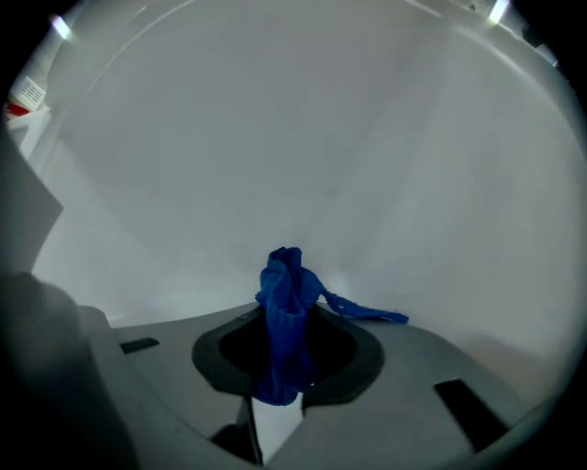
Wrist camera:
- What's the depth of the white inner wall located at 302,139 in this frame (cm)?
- 15.0 centimetres.
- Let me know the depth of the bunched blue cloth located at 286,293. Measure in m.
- 0.095 metres.
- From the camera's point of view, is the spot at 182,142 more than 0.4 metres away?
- No.
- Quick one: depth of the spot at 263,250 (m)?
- 0.148 metres.
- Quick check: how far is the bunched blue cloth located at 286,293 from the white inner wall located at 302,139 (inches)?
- 6.6 inches.
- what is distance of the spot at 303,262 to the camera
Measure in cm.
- 14.6 centimetres.
